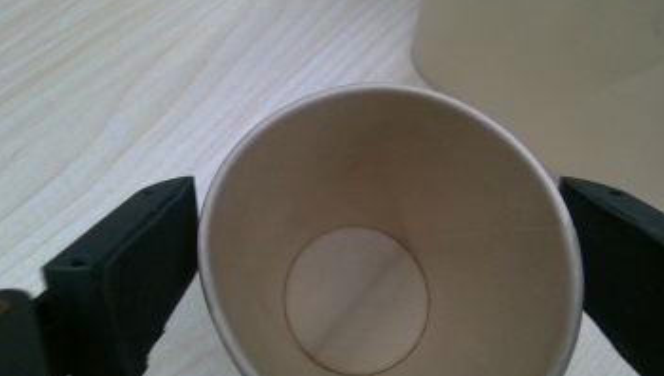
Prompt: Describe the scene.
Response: An empty, pale paper cup is seen from above, with a black gripper finger on either side of it. Part of another pale object shows at the upper right. The surface underneath has a light wood grain.

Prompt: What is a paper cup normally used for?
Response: It is normally used for holding a drink.

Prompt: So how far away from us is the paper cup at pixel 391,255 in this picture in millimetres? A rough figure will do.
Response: 153 mm

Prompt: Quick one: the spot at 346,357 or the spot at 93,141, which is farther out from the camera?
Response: the spot at 93,141

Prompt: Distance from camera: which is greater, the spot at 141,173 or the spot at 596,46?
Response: the spot at 141,173

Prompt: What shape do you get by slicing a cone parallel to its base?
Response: Slicing a right circular cone parallel to its base gives a circle.

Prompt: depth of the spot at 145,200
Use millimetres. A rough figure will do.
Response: 81 mm

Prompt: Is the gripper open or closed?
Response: Open, around a cup

